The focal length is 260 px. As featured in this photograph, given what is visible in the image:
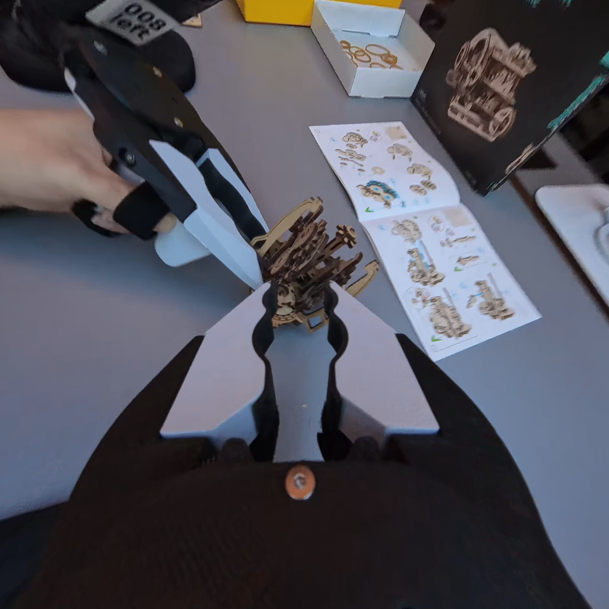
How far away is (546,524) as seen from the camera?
0.184m

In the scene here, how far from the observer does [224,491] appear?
4.9 centimetres

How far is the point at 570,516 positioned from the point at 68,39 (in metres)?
0.425

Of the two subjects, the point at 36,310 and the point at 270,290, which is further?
the point at 36,310

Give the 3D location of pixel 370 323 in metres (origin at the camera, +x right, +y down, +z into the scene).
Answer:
(0.026, 0.007, 0.100)

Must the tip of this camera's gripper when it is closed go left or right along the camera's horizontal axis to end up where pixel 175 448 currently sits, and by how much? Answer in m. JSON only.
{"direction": "left", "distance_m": 0.028}

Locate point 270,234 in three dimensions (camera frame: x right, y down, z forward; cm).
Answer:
(-2.1, -4.3, 15.9)

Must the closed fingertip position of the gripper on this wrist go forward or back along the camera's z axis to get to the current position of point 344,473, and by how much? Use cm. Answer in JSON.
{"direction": "back", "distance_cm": 10.2}

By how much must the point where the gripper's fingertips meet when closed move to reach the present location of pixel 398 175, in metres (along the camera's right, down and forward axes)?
(0.110, -0.137, 0.144)

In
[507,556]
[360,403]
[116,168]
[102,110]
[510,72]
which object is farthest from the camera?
[510,72]

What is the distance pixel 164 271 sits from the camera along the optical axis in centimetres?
20.7

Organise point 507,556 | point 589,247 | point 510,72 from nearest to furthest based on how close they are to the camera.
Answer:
point 507,556 < point 510,72 < point 589,247

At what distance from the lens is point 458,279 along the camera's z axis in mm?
261

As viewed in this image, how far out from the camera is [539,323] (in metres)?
0.257

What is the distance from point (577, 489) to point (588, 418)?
0.211 feet

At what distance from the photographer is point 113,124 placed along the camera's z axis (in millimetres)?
121

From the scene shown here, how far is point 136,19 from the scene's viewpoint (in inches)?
5.35

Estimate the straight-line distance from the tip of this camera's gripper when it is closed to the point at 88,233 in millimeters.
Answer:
188

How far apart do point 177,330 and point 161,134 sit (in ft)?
0.413

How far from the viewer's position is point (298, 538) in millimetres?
43

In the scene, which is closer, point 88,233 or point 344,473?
point 344,473

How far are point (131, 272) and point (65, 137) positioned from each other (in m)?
0.090

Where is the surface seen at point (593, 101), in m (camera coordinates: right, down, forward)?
(1.982, -1.388, 1.751)

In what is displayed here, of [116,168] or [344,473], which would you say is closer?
[344,473]

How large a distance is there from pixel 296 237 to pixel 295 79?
32.7 cm

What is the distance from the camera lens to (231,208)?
196 mm

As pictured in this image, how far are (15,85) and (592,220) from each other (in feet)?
2.255
